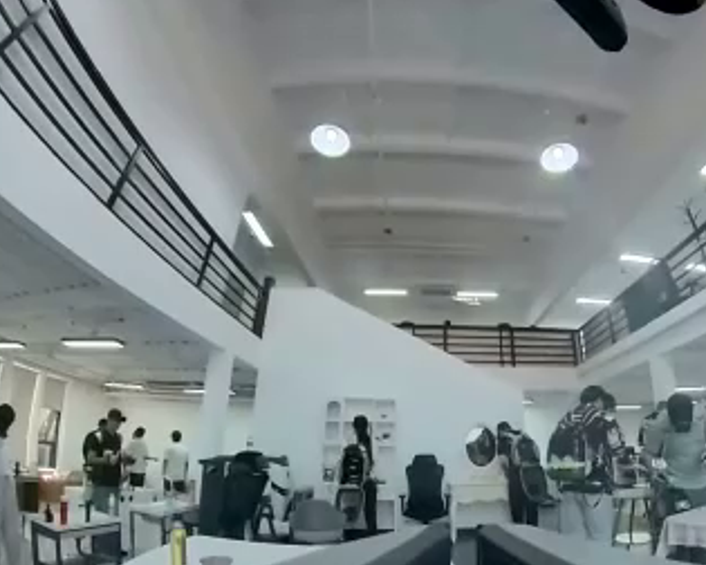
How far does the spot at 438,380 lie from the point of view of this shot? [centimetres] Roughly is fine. 419 centimetres
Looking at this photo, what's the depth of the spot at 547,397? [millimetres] 4607 millimetres
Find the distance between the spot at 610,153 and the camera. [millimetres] 4012 millimetres
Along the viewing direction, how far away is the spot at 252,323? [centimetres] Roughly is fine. 490 centimetres
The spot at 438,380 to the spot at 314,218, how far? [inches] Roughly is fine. 156 inches
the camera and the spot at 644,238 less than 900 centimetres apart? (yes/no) yes
